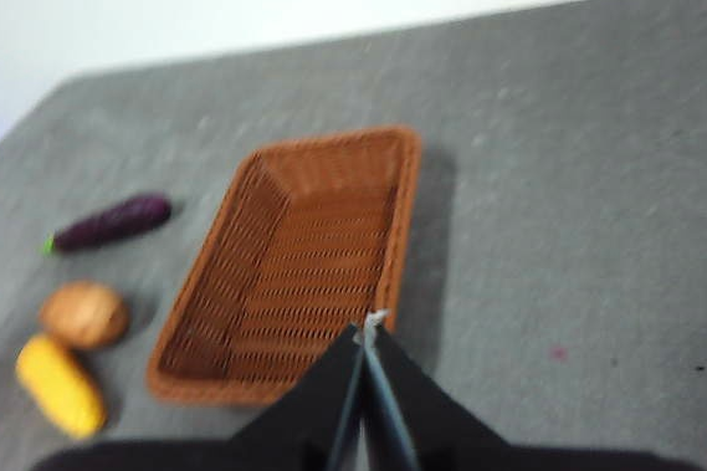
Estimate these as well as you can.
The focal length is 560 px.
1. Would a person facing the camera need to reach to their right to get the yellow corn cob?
Yes.
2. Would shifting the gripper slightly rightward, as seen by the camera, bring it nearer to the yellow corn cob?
No.
